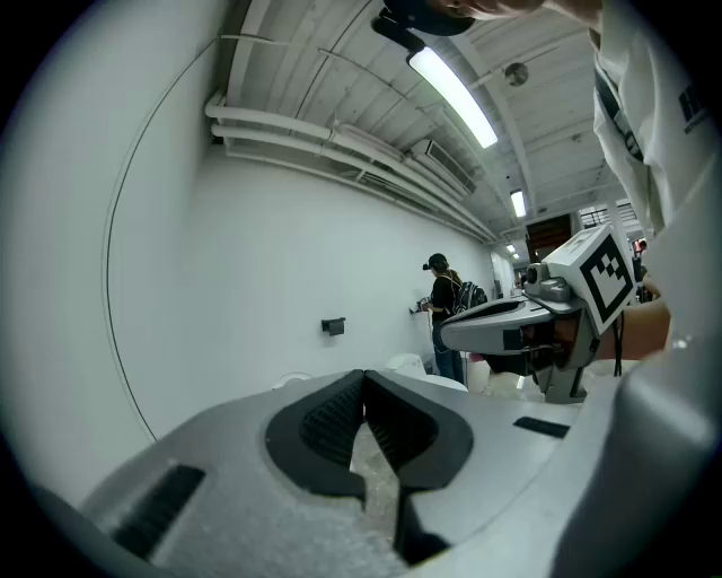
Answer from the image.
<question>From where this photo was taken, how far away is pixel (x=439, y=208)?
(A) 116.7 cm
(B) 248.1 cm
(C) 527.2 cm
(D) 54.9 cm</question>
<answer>B</answer>
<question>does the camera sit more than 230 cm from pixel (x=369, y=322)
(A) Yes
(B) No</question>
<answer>B</answer>
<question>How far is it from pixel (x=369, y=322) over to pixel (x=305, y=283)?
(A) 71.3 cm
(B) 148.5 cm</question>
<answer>A</answer>
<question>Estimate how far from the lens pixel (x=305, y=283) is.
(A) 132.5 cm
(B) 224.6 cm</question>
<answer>A</answer>
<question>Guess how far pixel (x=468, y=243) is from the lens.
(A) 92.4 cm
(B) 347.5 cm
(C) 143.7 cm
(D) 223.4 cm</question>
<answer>B</answer>
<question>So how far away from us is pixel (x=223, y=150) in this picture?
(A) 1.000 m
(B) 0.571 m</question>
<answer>A</answer>
